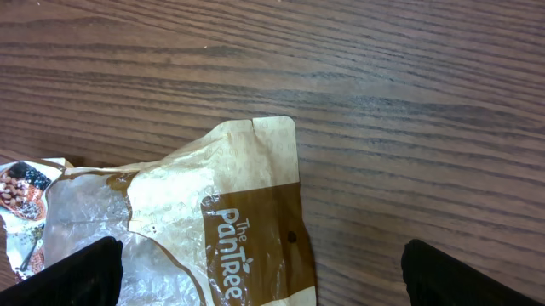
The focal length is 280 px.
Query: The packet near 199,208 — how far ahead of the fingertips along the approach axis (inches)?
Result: Along where the gripper points, the separation between its tips and the packet near 199,208 is 2 in.
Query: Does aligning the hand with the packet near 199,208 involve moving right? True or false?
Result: False
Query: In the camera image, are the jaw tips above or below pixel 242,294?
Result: The jaw tips appear above pixel 242,294 in the camera image.
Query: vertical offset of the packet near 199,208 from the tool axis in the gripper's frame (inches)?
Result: The gripper's vertical error to the packet near 199,208, expressed in its own frame, is 1 in down.
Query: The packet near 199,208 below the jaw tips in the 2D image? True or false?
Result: False.
